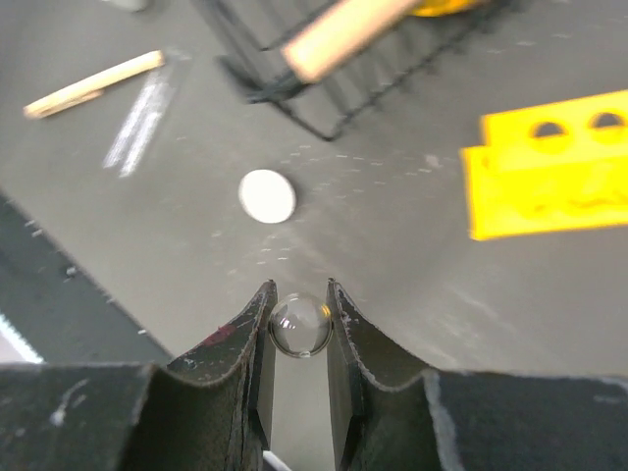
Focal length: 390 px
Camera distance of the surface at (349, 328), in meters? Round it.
The depth is 0.10 meters.
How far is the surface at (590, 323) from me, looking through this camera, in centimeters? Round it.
I'd estimate 31 centimeters.
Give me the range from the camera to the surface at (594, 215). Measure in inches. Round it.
The camera is 11 inches from the surface at (594, 215).
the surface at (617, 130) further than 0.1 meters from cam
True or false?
true
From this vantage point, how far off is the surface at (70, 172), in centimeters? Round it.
Maybe 45 centimeters.
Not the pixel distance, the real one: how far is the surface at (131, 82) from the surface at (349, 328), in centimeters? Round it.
Best guess: 44 centimeters.
